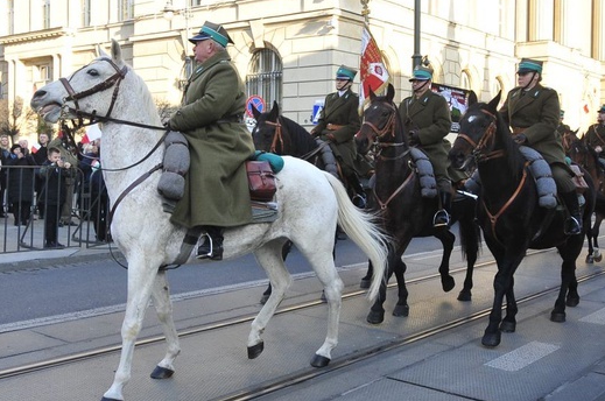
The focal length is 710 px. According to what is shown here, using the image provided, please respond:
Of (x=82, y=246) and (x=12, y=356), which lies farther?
(x=82, y=246)

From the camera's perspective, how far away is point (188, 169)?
16.9 ft

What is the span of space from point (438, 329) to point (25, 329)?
4203 millimetres

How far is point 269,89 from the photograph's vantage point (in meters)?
26.8

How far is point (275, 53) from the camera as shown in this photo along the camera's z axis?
26.5m

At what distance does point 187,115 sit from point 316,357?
2334 millimetres

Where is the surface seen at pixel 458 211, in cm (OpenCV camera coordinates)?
(208, 14, 950)

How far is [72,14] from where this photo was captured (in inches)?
1301

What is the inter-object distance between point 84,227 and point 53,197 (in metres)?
3.19

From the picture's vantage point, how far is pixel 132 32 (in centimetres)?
3091

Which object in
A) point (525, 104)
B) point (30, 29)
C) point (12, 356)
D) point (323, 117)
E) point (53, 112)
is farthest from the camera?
point (30, 29)

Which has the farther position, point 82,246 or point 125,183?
point 82,246

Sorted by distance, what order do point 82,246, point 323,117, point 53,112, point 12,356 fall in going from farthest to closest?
point 82,246 > point 323,117 > point 12,356 > point 53,112

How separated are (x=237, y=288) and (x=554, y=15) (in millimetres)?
39196

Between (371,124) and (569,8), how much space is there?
132 feet

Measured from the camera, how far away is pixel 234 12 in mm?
27007

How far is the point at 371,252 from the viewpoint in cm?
652

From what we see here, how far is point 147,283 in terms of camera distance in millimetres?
5090

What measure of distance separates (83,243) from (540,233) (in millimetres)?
9310

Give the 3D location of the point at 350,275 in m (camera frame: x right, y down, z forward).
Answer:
(0.72, 1.13, 10.73)

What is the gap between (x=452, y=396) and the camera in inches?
212

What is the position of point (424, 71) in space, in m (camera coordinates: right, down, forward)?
(1.58, -1.67, 9.13)
